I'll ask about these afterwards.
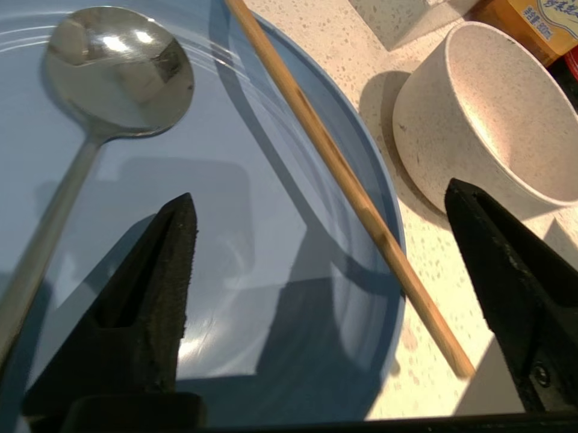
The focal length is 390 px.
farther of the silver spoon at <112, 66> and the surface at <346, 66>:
the surface at <346, 66>
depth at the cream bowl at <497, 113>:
25.7 cm
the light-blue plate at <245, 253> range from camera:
15.6 cm
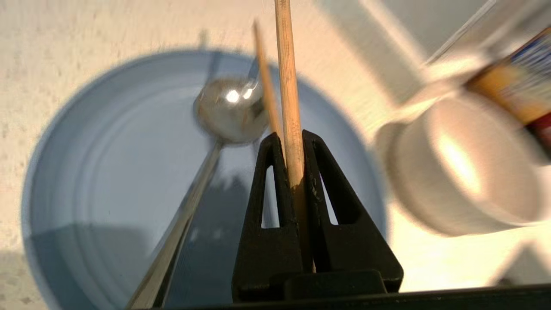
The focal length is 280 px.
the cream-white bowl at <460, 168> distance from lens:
25.8 cm
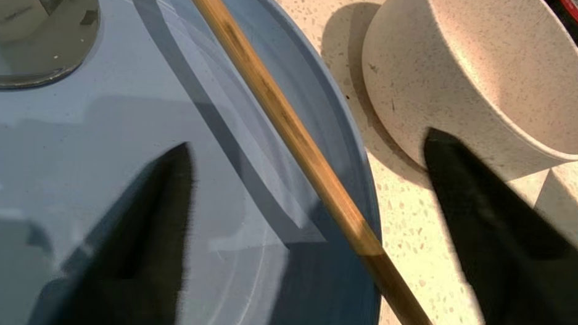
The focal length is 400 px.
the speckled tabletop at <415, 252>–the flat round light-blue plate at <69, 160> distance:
13.8 cm
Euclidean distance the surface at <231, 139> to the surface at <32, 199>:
6.3 cm
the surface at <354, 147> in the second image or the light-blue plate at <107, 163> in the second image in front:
the light-blue plate at <107, 163> in the second image
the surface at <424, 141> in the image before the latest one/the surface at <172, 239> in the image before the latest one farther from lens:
the surface at <424, 141> in the image before the latest one
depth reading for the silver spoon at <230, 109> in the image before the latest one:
19.0 cm
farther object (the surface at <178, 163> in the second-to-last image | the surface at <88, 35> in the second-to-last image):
the surface at <88, 35> in the second-to-last image
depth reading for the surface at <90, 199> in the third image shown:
11.4 cm
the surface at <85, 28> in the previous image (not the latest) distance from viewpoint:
20.9 cm
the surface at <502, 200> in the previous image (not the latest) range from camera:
23.1 cm
